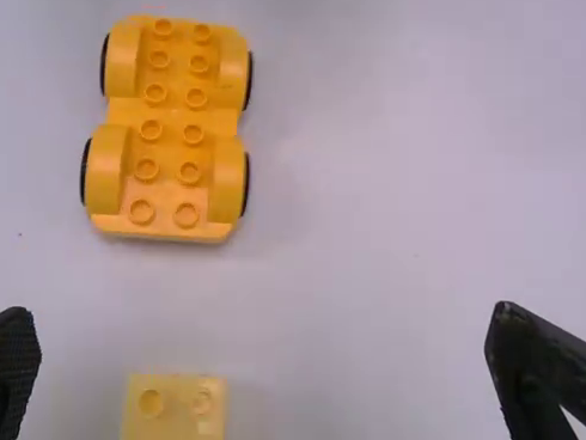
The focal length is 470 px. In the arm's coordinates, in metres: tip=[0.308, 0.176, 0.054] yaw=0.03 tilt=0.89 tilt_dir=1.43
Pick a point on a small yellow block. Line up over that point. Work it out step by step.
Small yellow block: pixel (175, 409)
Going straight down, the gripper lands at: (212, 349)
Gap right in the image ≈ -0.014 m
Gap up in the image ≈ -0.018 m
Image right, in the arm's axes = (cos(yaw), sin(yaw)) = (cos(0.03), sin(0.03)) = (1.000, 0.030)
Image up, in the arm's axes = (-sin(yaw), cos(yaw)) = (-0.030, 1.000)
Move = gap right × image right + gap up × image up = -0.014 × (1.000, 0.030) + (-0.018) × (-0.030, 1.000) = (-0.013, -0.018) m
Goal = tip + move = (0.308, 0.176) + (-0.013, -0.018) = (0.295, 0.158) m
Length of the move = √((-0.013)² + (-0.018)²) = 0.022 m
Lined up to begin with (within 0.02 m)? 0.022 ≥ 0.02, so no
